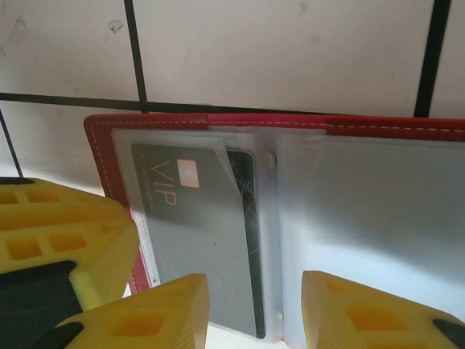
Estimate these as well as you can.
How far does the hand need to go straight ahead to be even with the thin credit card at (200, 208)? Report lengths in cm.
Answer:
Close to 3.8 centimeters.
Relative to my fingertips, how far to the side is the thin credit card? Report lengths in cm.
Answer:
For the thin credit card: 2.1 centimeters to the left.
